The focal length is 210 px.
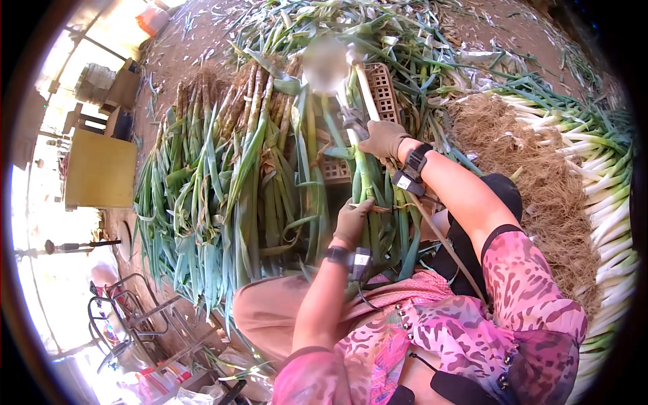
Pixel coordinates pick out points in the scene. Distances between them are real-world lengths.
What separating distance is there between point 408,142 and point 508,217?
22.3 cm

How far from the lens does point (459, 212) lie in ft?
0.968

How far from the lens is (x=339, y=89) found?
1.887 ft

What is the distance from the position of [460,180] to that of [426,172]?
0.065 m

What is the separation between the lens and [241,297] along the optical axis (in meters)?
0.402

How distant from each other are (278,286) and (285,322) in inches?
4.13

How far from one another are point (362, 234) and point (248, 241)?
0.290 meters

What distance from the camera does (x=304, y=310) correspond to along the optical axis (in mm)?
349

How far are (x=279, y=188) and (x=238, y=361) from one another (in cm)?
120.7

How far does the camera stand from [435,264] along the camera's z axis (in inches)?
18.06

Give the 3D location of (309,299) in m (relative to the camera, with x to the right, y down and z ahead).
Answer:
(-0.036, 0.177, 0.358)

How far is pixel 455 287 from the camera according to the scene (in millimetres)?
381

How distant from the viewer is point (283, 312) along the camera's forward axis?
1.275 feet

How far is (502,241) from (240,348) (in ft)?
4.468

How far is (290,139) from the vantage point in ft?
2.116

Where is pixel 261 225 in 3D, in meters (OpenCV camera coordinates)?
(-0.189, 0.059, 0.561)

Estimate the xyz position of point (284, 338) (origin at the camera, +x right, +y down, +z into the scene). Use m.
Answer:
(-0.094, 0.287, 0.371)

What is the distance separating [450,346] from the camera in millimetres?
156

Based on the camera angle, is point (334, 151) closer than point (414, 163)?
No
